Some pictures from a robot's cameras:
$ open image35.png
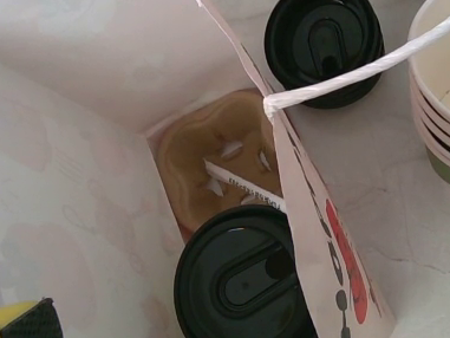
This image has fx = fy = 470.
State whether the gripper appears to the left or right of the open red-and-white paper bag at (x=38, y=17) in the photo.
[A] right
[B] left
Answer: [A]
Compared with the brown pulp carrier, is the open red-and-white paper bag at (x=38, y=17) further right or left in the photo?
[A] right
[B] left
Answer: [B]
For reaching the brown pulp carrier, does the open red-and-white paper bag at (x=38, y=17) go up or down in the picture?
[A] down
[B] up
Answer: [A]
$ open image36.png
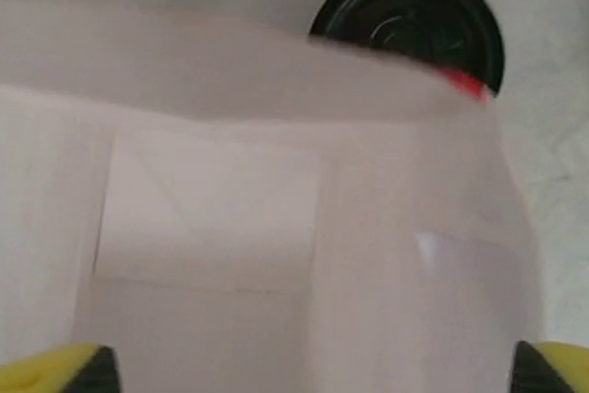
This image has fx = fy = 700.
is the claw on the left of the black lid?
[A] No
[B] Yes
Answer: [B]
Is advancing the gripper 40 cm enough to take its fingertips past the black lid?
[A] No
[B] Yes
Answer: [B]
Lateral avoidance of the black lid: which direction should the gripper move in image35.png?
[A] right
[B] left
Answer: [A]
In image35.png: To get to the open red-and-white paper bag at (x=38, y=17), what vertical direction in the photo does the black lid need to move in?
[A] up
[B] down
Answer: [A]
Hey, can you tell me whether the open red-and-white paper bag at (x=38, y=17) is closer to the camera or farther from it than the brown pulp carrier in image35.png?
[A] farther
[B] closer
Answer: [B]
